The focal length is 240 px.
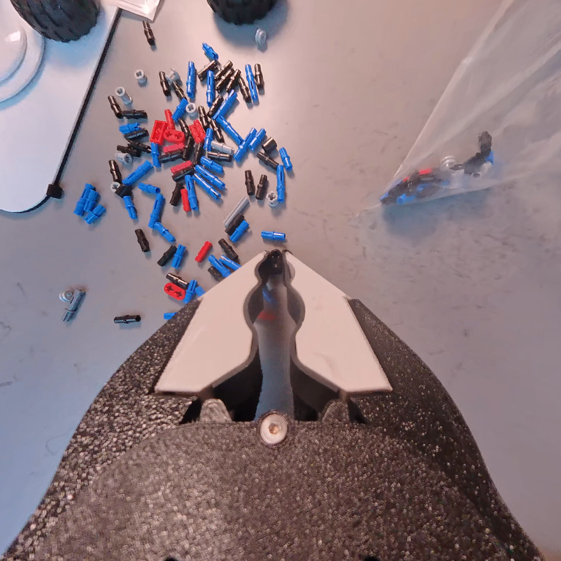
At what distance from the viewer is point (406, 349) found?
0.247 feet

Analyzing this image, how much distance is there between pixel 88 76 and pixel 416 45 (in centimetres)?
23.6

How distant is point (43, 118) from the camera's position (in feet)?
0.58

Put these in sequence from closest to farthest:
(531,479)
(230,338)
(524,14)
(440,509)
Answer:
(440,509) < (230,338) < (531,479) < (524,14)

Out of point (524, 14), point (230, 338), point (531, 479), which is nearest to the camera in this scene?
point (230, 338)

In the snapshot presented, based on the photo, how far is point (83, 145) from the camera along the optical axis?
176mm

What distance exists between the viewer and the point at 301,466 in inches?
1.83

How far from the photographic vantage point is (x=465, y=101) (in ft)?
0.47

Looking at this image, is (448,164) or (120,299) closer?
(448,164)

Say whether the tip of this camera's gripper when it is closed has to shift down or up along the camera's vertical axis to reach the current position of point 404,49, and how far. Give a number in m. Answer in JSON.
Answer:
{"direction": "up", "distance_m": 0.140}

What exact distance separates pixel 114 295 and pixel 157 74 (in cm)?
16.6

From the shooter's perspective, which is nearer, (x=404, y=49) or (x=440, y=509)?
(x=440, y=509)

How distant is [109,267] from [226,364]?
0.15 meters

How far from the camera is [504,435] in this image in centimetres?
13.3

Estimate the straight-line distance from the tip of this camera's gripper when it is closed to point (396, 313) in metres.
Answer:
0.08

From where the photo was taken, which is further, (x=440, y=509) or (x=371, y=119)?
(x=371, y=119)

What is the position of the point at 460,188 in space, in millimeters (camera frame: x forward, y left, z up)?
(146, -112, 57)

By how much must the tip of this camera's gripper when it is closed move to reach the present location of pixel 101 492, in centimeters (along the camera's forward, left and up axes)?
(-10.9, 3.3, -5.3)

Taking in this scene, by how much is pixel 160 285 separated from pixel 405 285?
161 millimetres

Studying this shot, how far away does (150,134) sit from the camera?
0.564 feet

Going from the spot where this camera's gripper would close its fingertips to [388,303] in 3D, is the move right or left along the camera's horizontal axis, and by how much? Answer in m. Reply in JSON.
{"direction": "right", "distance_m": 0.067}

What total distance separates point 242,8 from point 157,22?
0.07m

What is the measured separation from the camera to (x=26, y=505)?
157 mm

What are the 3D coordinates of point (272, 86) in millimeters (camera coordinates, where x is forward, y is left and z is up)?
(165, 6, 136)

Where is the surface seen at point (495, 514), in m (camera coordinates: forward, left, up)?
(0.044, -0.040, -0.043)

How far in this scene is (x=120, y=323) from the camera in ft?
0.52

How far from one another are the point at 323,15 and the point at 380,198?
0.14 metres
